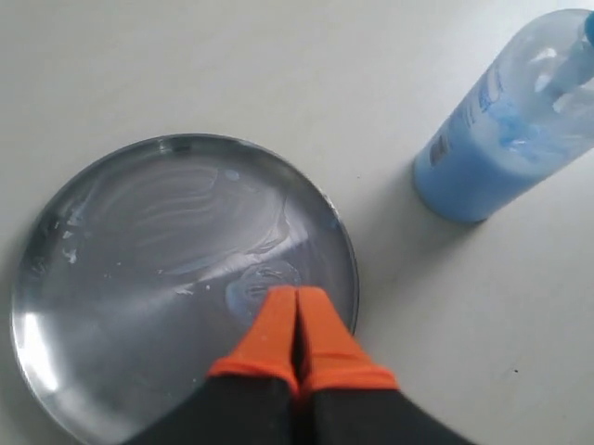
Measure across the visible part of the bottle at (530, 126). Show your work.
True size ≈ 8.0 cm
Opposite edges: (477, 82), (572, 160)
Apparent size = √((572 - 477)² + (160 - 82)²) = 123 px
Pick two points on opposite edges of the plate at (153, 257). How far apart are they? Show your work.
True size ≈ 18.7 cm
Opposite edges: (111, 154), (213, 361)
Apparent size = √((213 - 111)² + (361 - 154)²) = 231 px
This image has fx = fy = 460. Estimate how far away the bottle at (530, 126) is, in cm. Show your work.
Distance from the camera = focal length · true size / apparent size = 460 · 8.0 / 123 = 29.9 cm
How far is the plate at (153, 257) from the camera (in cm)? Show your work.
Distance from the camera = focal length · true size / apparent size = 460 · 18.7 / 231 = 37.2 cm
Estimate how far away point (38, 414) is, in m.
0.318
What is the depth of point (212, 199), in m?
0.393
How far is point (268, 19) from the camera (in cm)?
47.7
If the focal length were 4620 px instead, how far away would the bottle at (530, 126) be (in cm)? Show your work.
Distance from the camera = focal length · true size / apparent size = 4620 · 8.0 / 123 = 300.5 cm
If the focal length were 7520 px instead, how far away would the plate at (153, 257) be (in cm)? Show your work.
Distance from the camera = focal length · true size / apparent size = 7520 · 18.7 / 231 = 608.8 cm
